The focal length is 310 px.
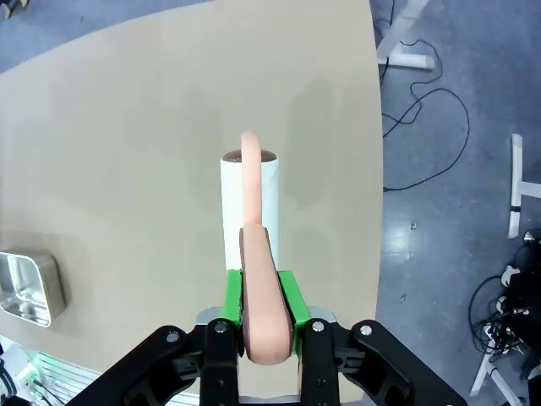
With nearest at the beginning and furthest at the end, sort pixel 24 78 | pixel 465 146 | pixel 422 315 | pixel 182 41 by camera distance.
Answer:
pixel 182 41, pixel 24 78, pixel 465 146, pixel 422 315

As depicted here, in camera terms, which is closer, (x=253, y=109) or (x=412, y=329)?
(x=253, y=109)

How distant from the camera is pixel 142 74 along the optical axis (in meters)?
0.379

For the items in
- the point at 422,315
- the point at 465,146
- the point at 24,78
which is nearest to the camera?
the point at 24,78

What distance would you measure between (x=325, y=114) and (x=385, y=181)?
77.5 centimetres

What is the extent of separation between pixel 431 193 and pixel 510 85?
2.034 ft

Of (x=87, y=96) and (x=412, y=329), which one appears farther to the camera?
(x=412, y=329)

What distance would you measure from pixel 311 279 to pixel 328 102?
229mm

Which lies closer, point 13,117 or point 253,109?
point 253,109

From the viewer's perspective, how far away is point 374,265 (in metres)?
0.387

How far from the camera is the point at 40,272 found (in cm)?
38.5

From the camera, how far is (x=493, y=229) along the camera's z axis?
1033mm

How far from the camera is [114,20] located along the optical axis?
45.83 inches

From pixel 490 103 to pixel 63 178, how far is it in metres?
1.385

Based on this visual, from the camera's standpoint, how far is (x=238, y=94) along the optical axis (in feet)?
1.219

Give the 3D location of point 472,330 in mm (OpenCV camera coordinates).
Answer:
(905, 550, 1104)

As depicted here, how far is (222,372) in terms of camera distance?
0.086 metres

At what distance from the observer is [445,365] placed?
3.756 feet

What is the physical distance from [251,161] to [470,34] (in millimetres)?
1312

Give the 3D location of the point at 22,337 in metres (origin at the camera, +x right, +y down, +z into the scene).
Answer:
(-0.570, 0.294, 0.489)

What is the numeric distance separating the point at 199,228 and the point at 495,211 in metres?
1.186

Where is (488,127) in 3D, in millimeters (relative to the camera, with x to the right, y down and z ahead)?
(860, -323, 979)

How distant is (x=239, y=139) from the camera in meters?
0.380
